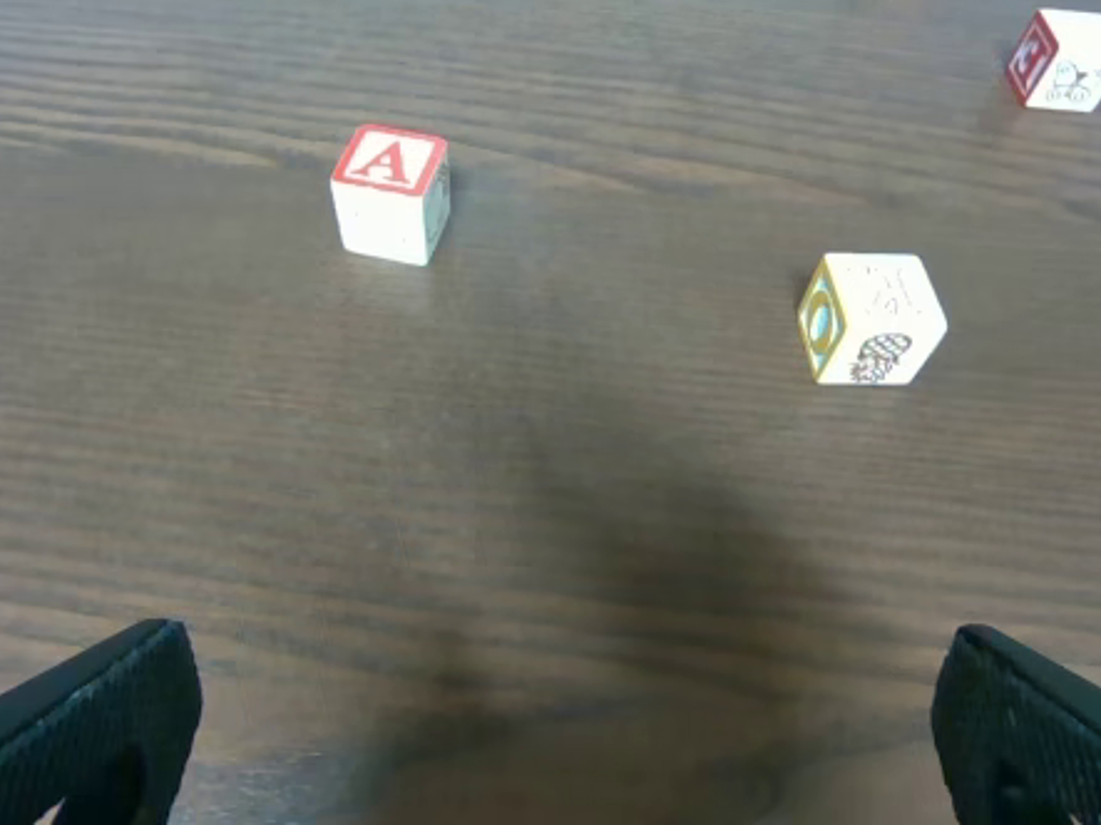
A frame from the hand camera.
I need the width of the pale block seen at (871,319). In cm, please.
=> 4.3 cm
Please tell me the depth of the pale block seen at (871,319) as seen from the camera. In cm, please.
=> 23.0 cm
